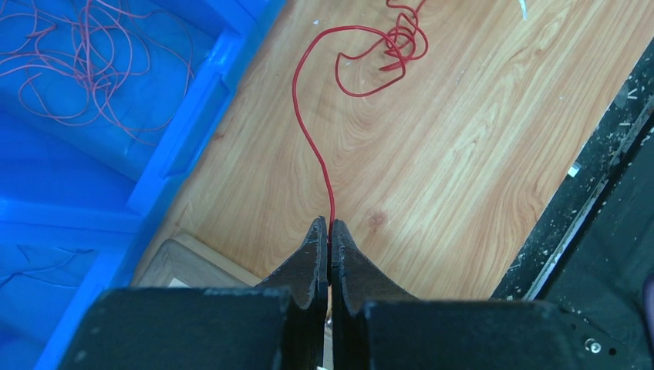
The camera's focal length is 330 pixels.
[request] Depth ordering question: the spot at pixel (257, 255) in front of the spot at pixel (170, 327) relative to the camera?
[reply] No.
